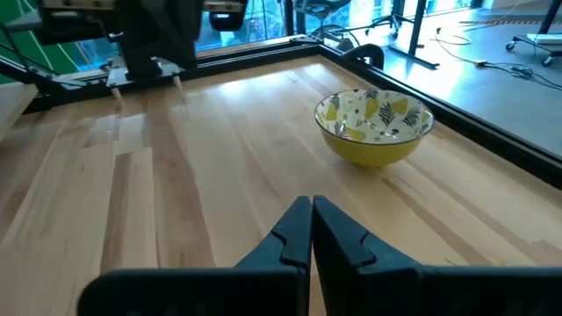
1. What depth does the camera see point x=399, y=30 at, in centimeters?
That's 360.7 centimeters.
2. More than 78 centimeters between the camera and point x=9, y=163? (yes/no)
no
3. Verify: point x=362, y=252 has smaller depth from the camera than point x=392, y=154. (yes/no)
yes
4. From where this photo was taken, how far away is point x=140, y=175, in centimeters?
Maybe 32.6 centimeters.
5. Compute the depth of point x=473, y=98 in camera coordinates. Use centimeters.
227.2 centimeters from the camera.
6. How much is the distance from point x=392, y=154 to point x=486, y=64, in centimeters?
The distance is about 330.5 centimeters.
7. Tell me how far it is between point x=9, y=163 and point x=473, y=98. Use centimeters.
Approximately 271.3 centimeters.
